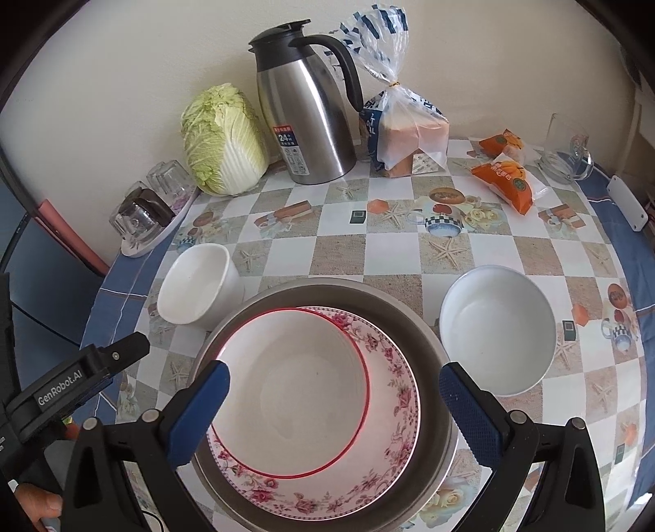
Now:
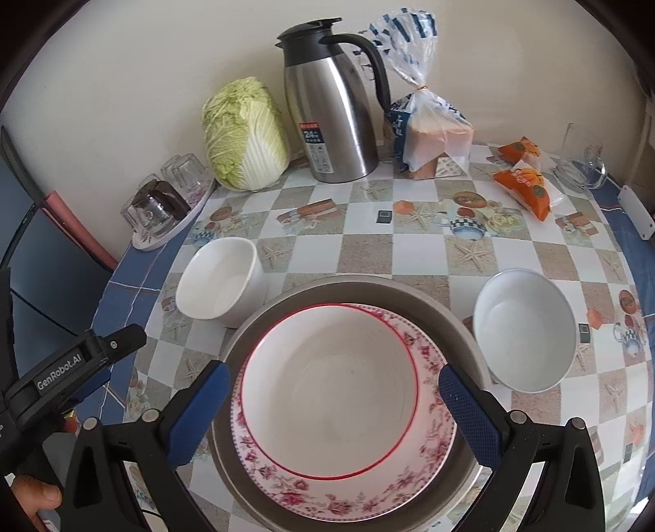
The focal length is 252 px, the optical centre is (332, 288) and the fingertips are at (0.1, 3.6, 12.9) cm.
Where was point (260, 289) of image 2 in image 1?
[236, 293]
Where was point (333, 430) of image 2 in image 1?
[298, 431]
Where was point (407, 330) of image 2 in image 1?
[370, 332]
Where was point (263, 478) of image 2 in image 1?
[235, 475]
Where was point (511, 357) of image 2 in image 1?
[486, 357]
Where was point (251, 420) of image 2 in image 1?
[218, 420]
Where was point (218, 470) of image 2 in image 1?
[195, 468]
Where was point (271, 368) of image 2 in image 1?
[237, 372]
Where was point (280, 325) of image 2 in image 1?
[241, 330]
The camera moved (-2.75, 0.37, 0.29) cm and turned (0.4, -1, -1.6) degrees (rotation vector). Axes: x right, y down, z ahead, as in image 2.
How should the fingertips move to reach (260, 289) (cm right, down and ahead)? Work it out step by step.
Match in image 1: (236, 293)
Lens distortion: too large to triangulate
Depth: about 28.7 cm
Right of the camera: about -8.4 cm
Down from the camera: about 0.1 cm
From the fingertips = (right, down, depth) - fingertips = (-8.4, 0.1, 28.7) - (0.1, 3.6, 12.9) = (-8.5, -3.5, 15.8) cm
Between the fingers? no
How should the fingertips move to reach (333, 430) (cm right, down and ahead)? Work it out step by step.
Match in image 1: (298, 431)
Lens distortion: too large to triangulate
Depth: about 18.2 cm
Right of the camera: about 0.1 cm
Down from the camera: about 11.6 cm
From the fingertips = (right, down, depth) - fingertips = (0.1, 11.6, 18.2) - (0.1, 3.6, 12.9) = (0.0, 8.0, 5.3) cm
Between the fingers? no
